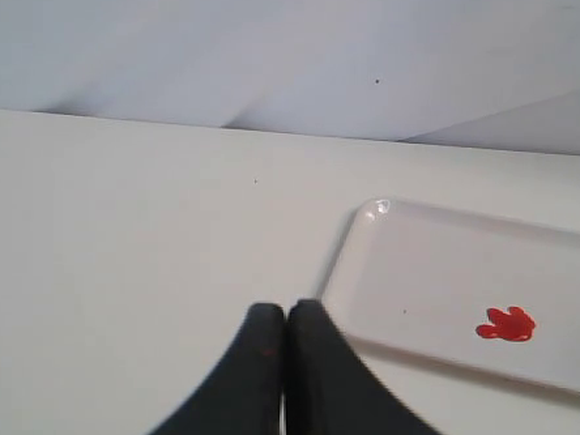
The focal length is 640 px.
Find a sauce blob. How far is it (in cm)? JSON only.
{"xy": [504, 324], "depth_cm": 42.1}
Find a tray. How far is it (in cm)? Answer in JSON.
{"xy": [416, 271], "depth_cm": 47.0}
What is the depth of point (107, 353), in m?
0.39
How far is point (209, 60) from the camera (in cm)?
62.3
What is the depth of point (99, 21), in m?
0.61
